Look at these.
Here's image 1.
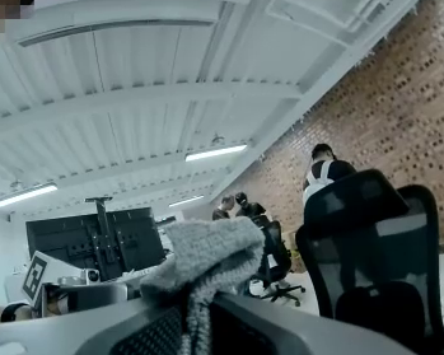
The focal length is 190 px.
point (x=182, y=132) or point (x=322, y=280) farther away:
point (x=182, y=132)
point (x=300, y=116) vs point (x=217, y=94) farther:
point (x=300, y=116)
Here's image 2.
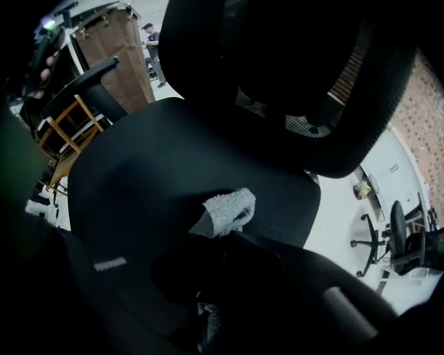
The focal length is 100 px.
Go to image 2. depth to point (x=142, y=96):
0.49 metres
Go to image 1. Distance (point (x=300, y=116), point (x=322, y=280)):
2.99 metres
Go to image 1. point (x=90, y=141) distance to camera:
2.36 metres
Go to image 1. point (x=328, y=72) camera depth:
2.46 metres
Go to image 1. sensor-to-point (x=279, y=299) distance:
2.32 metres
